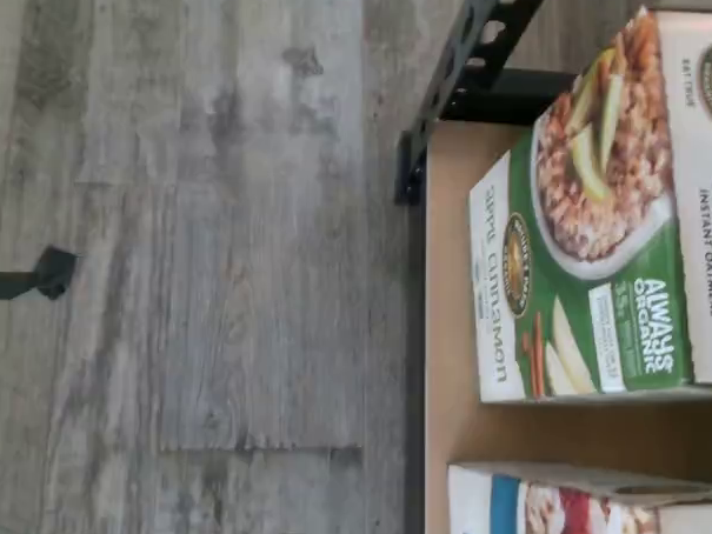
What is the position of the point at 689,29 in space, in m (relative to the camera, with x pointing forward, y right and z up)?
(0.234, 0.109, 0.077)

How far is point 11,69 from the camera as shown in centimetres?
51.2

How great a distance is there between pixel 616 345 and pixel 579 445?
7.01 inches

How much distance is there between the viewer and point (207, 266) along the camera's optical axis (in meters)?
0.489

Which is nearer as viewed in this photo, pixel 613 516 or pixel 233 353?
pixel 613 516

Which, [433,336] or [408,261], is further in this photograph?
[408,261]

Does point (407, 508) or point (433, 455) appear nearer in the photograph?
point (433, 455)

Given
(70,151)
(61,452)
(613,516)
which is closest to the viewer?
(613,516)

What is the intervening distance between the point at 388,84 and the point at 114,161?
0.206 metres

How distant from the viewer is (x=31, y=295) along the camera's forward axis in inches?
18.73

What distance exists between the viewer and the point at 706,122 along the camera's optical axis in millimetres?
227

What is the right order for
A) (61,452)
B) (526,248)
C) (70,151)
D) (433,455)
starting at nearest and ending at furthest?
(526,248), (433,455), (61,452), (70,151)

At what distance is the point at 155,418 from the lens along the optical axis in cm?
46.3

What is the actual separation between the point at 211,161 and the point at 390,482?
0.833ft

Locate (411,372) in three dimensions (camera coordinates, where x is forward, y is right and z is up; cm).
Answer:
(48.0, 3.8, -7.2)

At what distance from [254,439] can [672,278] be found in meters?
0.317

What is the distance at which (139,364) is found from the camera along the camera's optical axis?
1.541 ft

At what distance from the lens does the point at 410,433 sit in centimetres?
47.5

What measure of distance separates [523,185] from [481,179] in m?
0.107

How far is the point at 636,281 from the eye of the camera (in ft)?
0.756

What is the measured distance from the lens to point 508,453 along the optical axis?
1.305ft

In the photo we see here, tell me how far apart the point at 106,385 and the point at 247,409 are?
93mm

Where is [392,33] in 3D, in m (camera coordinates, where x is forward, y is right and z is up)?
(0.542, 0.028, 0.177)
